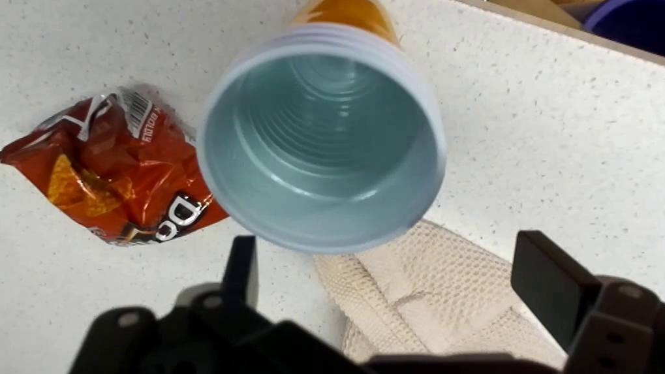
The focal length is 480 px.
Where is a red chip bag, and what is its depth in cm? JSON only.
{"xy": [115, 171], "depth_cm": 29.2}
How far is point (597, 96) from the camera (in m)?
0.280
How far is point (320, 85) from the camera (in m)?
0.269
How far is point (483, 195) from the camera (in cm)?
32.9
